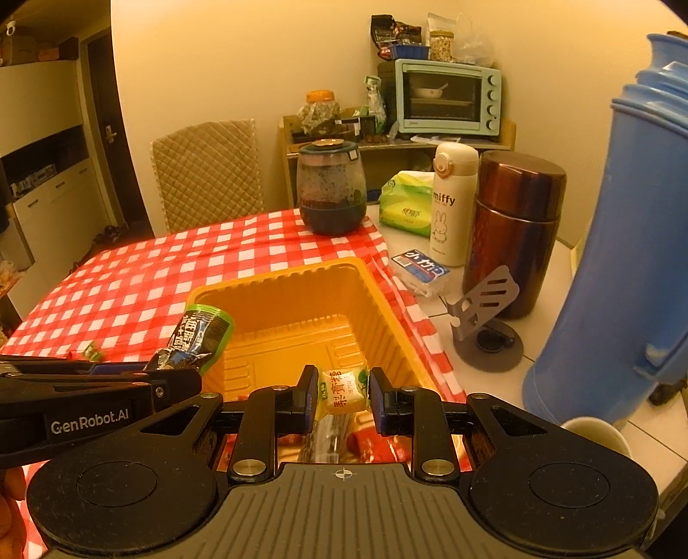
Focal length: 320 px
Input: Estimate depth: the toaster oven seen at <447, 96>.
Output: around 100.7 cm
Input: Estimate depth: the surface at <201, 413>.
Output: around 7.7 cm
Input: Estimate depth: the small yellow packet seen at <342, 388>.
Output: around 13.3 cm
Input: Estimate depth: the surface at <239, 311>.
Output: around 37.0 cm
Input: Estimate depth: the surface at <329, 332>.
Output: around 37.9 cm
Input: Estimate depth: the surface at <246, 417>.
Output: around 7.7 cm
